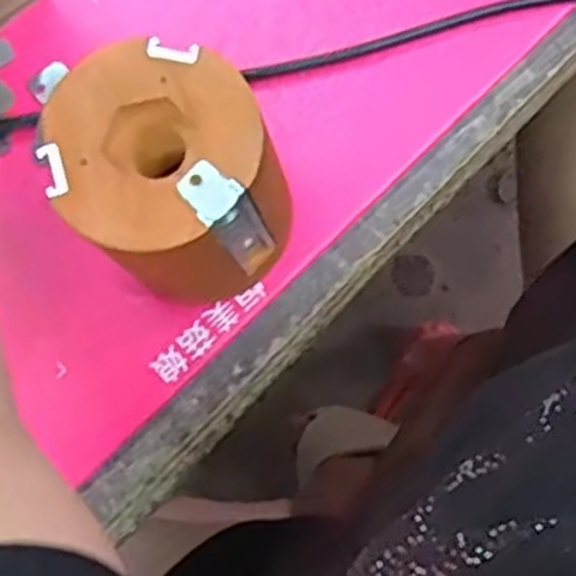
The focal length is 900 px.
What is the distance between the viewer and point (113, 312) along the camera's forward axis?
419mm

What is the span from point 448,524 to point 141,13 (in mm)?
310

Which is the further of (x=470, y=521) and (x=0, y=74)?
(x=0, y=74)

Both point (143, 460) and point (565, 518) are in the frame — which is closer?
point (565, 518)

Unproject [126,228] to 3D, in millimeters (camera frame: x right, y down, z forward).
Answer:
(-54, -21, 311)

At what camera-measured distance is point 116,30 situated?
17.30 inches

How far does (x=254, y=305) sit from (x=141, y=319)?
0.054 meters

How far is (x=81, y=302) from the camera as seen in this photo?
16.41 inches

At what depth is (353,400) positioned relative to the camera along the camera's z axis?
106.3 cm

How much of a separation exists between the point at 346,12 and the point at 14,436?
27.2cm

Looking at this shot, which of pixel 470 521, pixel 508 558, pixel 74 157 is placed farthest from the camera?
pixel 74 157

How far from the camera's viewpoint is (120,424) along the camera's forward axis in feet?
1.347

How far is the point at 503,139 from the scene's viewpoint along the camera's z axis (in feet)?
1.378

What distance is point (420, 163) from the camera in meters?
0.418

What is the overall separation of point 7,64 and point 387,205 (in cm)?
19.4

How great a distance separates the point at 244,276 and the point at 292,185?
0.191 feet

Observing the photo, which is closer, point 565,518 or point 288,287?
point 565,518

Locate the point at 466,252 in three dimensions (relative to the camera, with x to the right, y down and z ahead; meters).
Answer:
(0.218, -0.044, 1.078)

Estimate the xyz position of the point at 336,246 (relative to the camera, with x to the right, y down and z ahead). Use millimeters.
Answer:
(22, -19, 411)

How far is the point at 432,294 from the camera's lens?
1080 mm

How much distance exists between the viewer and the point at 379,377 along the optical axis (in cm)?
106.3

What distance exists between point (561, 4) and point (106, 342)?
266 millimetres

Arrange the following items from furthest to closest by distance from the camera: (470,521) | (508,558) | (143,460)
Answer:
(143,460)
(470,521)
(508,558)
